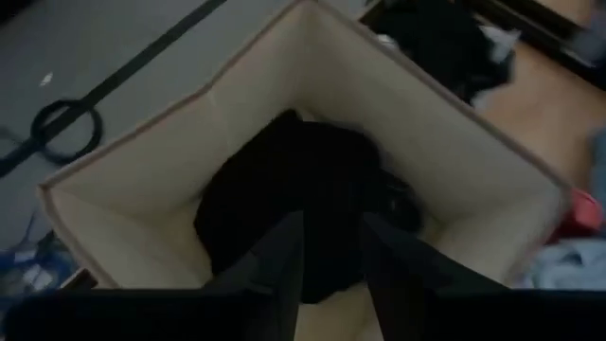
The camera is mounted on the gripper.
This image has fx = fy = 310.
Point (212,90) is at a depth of 26.5 cm.
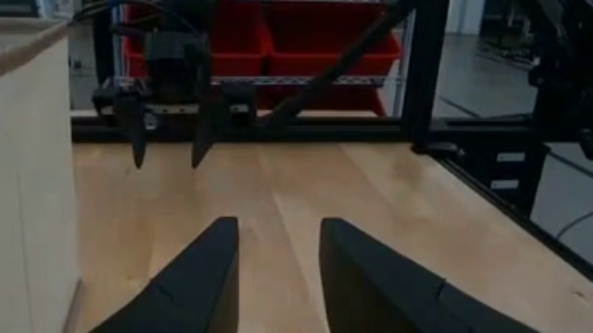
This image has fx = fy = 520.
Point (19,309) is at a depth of 24.5 cm.
